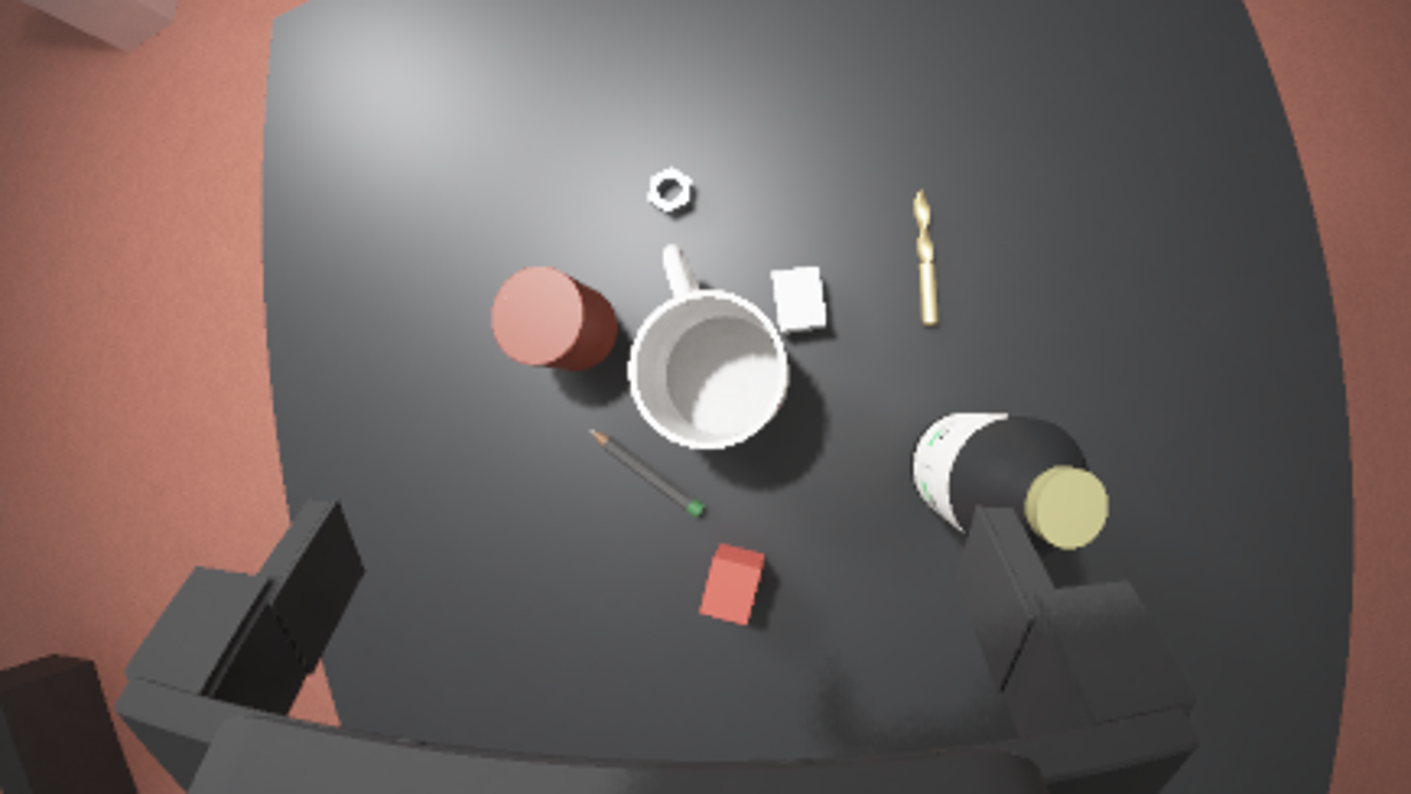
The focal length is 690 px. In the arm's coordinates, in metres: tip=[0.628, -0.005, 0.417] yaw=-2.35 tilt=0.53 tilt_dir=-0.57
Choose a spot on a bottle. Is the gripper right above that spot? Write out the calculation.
Bottle: at (1009, 476)
Where the gripper would land: (762, 435)
Offset right in the image ≈ 0.110 m
Offset up in the image ≈ -0.009 m
Image right, in the arm's axes = (cos(yaw), sin(yaw)) = (cos(-2.35), sin(-2.35)) = (-0.703, -0.711)
Image up, in the arm's axes = (-sin(yaw), cos(yaw)) = (0.711, -0.703)
Move = offset right × image right + offset up × image up = 0.110 × (-0.703, -0.711) + (-0.009) × (0.711, -0.703) = (-0.084, -0.072) m
New position = tip + move = (0.628, -0.005) + (-0.084, -0.072) = (0.544, -0.077) m
Distance to move = √((-0.084)² + (-0.072)²) = 0.111 m
Lined up (within 0.02 m)? 0.111 ≥ 0.02, so no
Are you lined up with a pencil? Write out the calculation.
Pencil: at (651, 473)
Where the gripper would land: (762, 435)
Offset right in the image ≈ -0.069 m
Offset up in the image ≈ -0.024 m
Image right, in the arm's axes = (cos(yaw), sin(yaw)) = (cos(-2.35), sin(-2.35)) = (-0.703, -0.711)
Image up, in the arm's axes = (-sin(yaw), cos(yaw)) = (0.711, -0.703)
Move = offset right × image right + offset up × image up = -0.069 × (-0.703, -0.711) + (-0.024) × (0.711, -0.703) = (0.031, 0.066) m
New position = tip + move = (0.628, -0.005) + (0.031, 0.066) = (0.659, 0.061) m
Distance to move = √(0.031² + 0.066²) = 0.073 m
Lined up (within 0.02 m)? 0.073 ≥ 0.02, so no
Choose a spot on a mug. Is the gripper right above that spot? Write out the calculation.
Mug: at (707, 362)
Where the gripper would land: (762, 435)
Offset right in the image ≈ -0.034 m
Offset up in the image ≈ 0.046 m
Image right, in the arm's axes = (cos(yaw), sin(yaw)) = (cos(-2.35), sin(-2.35)) = (-0.703, -0.711)
Image up, in the arm's axes = (-sin(yaw), cos(yaw)) = (0.711, -0.703)
Move = offset right × image right + offset up × image up = -0.034 × (-0.703, -0.711) + 0.046 × (0.711, -0.703) = (0.057, -0.008) m
New position = tip + move = (0.628, -0.005) + (0.057, -0.008) = (0.685, -0.013) m
Distance to move = √(0.057² + (-0.008)²) = 0.058 m
Lined up (within 0.02 m)? 0.058 ≥ 0.02, so no
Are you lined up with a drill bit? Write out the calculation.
Drill bit: at (924, 261)
Where the gripper would land: (762, 435)
Offset right in the image ≈ 0.103 m
Offset up in the image ≈ 0.109 m
Image right, in the arm's axes = (cos(yaw), sin(yaw)) = (cos(-2.35), sin(-2.35)) = (-0.703, -0.711)
Image up, in the arm's axes = (-sin(yaw), cos(yaw)) = (0.711, -0.703)
Move = offset right × image right + offset up × image up = 0.103 × (-0.703, -0.711) + 0.109 × (0.711, -0.703) = (0.005, -0.150) m
New position = tip + move = (0.628, -0.005) + (0.005, -0.150) = (0.633, -0.155) m
Distance to move = √(0.005² + (-0.150)²) = 0.150 m
Lined up (within 0.02 m)? 0.150 ≥ 0.02, so no
